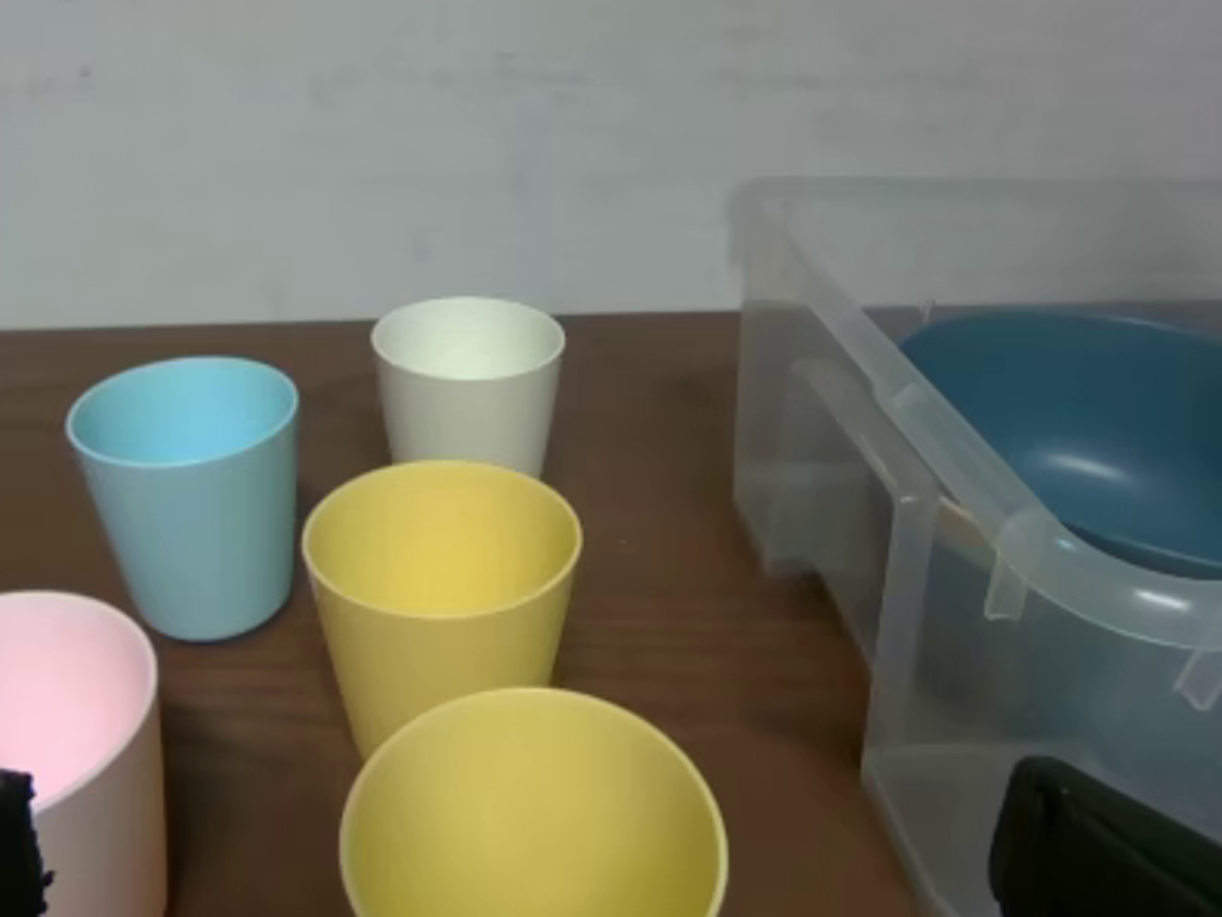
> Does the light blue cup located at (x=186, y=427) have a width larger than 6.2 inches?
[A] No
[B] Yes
A
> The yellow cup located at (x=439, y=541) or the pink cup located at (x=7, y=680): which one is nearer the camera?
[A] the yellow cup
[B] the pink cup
B
